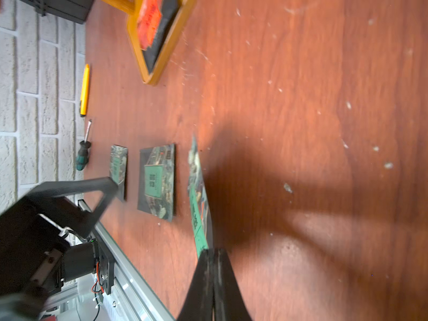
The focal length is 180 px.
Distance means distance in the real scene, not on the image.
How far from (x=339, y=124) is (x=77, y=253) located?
497 millimetres

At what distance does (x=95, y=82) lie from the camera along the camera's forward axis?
452mm

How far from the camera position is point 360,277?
85 mm

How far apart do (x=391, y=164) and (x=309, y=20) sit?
8.0 cm

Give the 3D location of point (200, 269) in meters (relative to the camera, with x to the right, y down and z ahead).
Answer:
(-0.006, 0.044, 0.078)

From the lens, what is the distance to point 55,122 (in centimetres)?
60.1

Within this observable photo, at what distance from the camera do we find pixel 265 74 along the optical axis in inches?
4.62

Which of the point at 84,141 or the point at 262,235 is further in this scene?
the point at 84,141

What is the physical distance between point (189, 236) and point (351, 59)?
0.171 meters

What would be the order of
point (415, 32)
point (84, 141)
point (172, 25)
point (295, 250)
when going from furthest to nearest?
point (84, 141)
point (172, 25)
point (295, 250)
point (415, 32)

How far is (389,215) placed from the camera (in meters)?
0.078

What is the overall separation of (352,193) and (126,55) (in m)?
0.342

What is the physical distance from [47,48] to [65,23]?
106 mm

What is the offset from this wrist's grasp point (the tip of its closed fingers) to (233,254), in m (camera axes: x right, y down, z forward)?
(0.014, 0.017, 0.041)

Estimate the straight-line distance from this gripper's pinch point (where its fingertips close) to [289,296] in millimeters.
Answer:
53

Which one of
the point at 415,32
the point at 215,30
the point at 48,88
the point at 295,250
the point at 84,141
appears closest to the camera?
the point at 415,32

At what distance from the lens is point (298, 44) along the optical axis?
10.3cm

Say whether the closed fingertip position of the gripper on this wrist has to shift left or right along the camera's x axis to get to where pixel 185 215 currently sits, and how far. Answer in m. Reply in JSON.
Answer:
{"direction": "left", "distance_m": 0.029}

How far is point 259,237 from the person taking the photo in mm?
122

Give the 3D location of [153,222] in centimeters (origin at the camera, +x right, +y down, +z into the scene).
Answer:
(-7.6, 7.2, 22.8)

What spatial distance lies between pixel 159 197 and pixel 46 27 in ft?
2.419

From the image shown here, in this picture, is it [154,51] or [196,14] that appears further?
[154,51]

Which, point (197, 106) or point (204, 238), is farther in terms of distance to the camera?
point (197, 106)

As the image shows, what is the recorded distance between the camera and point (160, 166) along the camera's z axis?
0.209 m

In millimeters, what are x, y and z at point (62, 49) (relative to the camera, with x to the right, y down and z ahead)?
(-512, -348, 599)

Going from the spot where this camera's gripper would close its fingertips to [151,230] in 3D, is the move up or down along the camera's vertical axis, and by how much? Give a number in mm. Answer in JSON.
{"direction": "down", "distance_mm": 35}

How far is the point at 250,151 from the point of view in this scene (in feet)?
0.414
